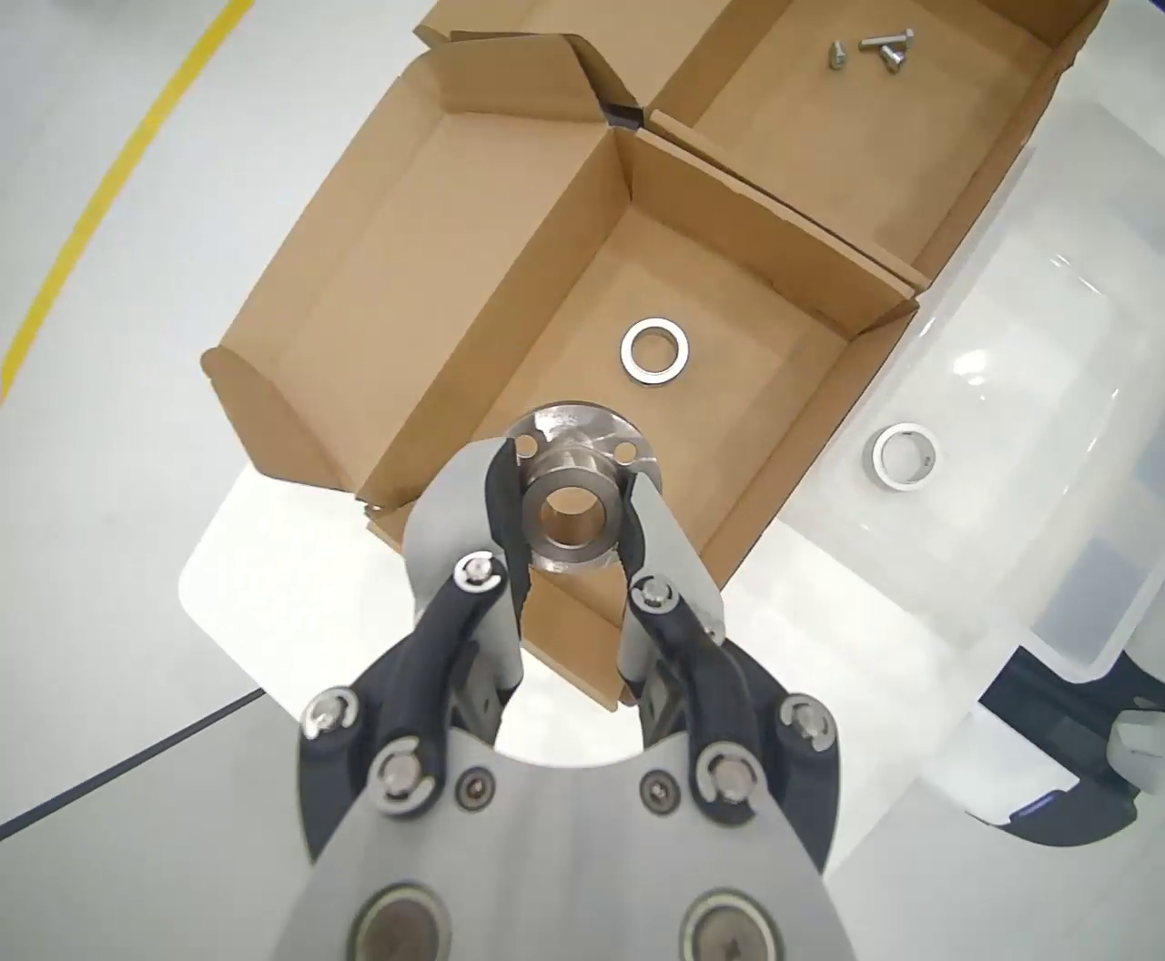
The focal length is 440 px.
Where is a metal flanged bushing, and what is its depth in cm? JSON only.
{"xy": [580, 455], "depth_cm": 12.0}
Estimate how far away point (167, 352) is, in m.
1.183
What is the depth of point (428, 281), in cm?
32.7
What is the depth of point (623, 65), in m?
0.294
